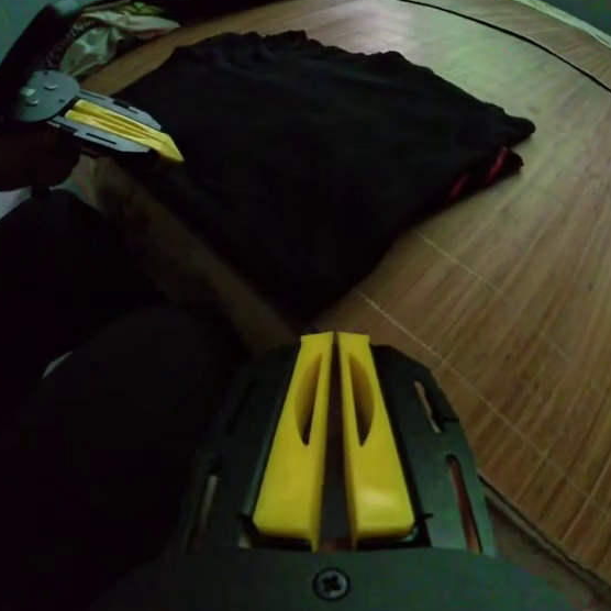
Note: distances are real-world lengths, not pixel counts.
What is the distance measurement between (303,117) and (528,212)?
19.2cm

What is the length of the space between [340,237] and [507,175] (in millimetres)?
159

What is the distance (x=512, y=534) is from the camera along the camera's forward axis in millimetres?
110

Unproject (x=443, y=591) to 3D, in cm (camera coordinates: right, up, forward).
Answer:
(2.3, -4.8, 3.3)

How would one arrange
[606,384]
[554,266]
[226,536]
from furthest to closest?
[554,266] → [606,384] → [226,536]

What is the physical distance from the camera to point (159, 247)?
0.26 m

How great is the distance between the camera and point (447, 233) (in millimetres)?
189

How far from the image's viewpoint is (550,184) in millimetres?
203

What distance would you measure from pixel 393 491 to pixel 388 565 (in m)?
0.02

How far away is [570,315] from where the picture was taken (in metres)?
0.15

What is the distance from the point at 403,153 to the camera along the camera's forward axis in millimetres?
211

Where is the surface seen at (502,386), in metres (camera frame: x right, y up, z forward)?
(0.109, -0.042, 0.142)

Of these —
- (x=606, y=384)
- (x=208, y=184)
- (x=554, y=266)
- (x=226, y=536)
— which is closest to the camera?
(x=226, y=536)

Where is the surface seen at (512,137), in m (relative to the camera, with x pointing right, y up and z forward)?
(0.186, 0.165, 0.225)

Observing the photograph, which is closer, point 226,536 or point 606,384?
point 226,536

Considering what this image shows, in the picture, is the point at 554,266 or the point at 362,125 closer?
the point at 554,266

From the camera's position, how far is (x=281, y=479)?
0.06 m

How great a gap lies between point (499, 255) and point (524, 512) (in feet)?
0.52

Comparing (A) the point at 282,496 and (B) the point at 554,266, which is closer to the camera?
(A) the point at 282,496

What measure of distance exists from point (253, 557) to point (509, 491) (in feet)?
0.49

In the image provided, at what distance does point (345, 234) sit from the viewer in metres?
0.19

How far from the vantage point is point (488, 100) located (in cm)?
26.2

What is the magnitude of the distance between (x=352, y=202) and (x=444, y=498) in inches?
7.13
